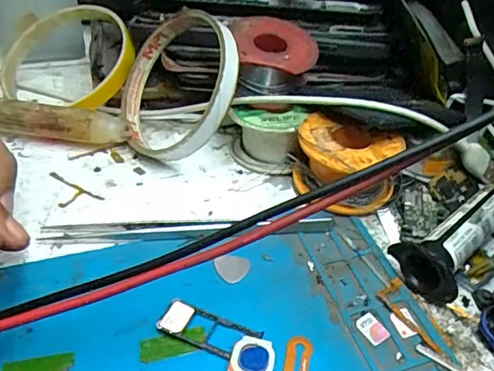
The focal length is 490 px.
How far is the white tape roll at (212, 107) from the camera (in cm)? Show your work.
Endpoints: (180, 11), (179, 160)
True size ≈ 8.1 cm
Size in the image = √((180 - 179)² + (160 - 11)²) = 149 px
Distance = focal length · true size / size in the image = 490 · 8.1 / 149 = 26.6 cm
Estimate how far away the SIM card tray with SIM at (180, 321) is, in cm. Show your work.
Endpoints: (171, 301), (261, 338)
True size ≈ 3.7 cm
Size in the image = √((261 - 171)² + (338 - 301)²) = 97 px
Distance = focal length · true size / size in the image = 490 · 3.7 / 97 = 18.7 cm
